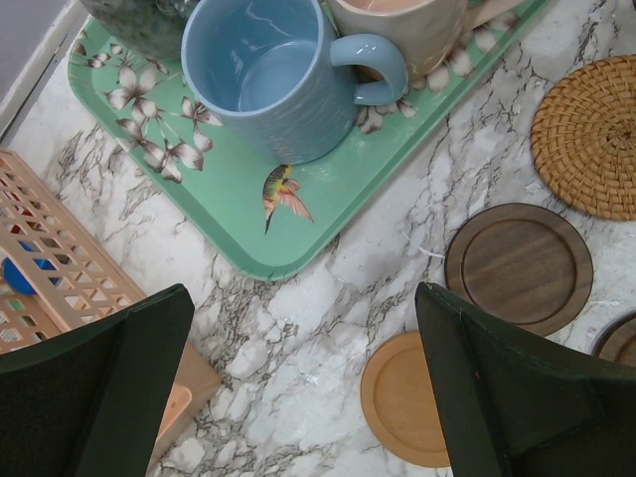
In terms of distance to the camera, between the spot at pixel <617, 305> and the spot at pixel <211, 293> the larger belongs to the spot at pixel <211, 293>.
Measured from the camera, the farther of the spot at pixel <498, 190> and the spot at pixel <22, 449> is the spot at pixel <498, 190>.
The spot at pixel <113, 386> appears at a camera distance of 0.093 meters.
